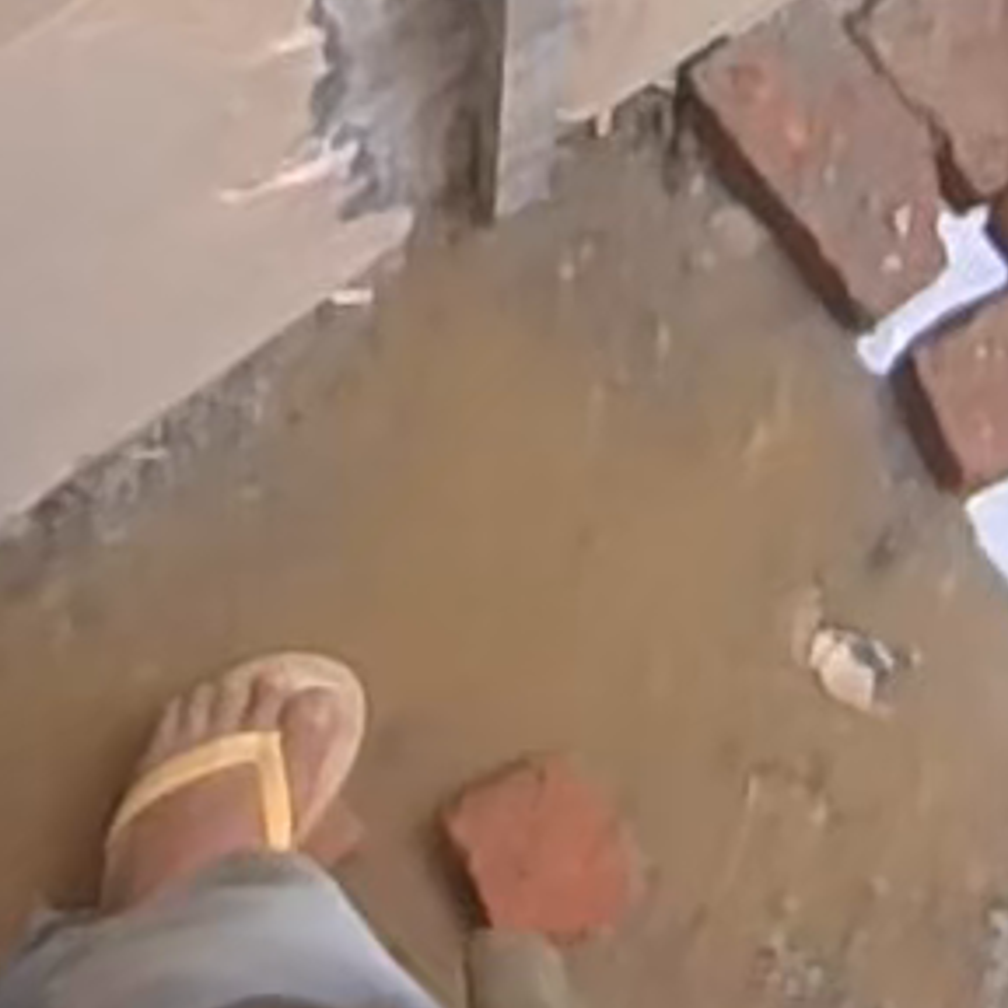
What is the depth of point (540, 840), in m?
1.357
